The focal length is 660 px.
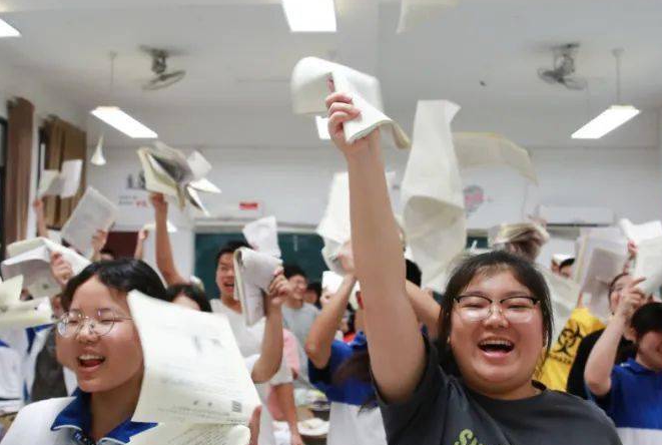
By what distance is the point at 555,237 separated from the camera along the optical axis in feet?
28.5

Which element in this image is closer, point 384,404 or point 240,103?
point 384,404

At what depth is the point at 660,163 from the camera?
28.8ft

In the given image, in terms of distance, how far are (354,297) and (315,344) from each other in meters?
0.30

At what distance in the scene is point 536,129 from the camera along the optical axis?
898 centimetres

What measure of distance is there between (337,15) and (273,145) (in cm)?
414

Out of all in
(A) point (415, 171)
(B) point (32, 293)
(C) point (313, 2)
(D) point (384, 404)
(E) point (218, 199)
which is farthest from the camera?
(E) point (218, 199)

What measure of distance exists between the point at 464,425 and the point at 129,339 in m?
0.63

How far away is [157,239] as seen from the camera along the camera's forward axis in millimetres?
2986

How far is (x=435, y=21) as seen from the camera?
19.8ft

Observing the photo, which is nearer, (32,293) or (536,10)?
(32,293)

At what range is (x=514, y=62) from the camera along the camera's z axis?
7.16 meters

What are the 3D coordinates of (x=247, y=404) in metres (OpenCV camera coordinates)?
(-0.12, 0.26, 0.93)

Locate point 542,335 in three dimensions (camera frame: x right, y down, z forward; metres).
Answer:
(0.38, 0.20, 1.17)

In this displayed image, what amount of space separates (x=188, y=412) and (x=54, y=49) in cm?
689

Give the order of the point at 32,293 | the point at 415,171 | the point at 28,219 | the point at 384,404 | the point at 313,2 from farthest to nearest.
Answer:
the point at 28,219 → the point at 313,2 → the point at 32,293 → the point at 415,171 → the point at 384,404

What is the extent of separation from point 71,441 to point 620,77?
25.2 ft

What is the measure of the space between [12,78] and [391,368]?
24.9 feet

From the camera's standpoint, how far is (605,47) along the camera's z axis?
668 centimetres

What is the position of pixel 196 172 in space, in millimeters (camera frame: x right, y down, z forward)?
(-640, -232, 3203)

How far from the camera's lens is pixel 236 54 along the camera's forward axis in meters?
6.95

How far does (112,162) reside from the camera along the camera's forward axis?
30.5 ft

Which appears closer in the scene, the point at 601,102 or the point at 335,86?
the point at 335,86
